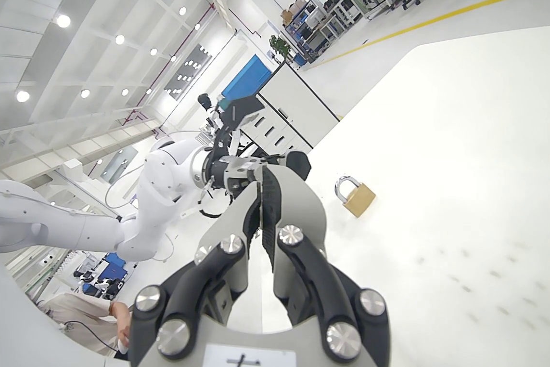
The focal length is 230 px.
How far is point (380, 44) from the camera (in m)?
3.106
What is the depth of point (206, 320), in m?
0.063
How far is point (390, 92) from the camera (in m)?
0.500
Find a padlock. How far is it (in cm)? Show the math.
Position in the image: (358, 199)
Opposite edges: (342, 204), (362, 183)
Size in the image = √((362 - 342)² + (204 - 183)²) = 29 px
Physical size ≈ 4.1 cm
Depth = focal length · physical size / size in the image = 230 · 4.1 / 29 = 32.5 cm
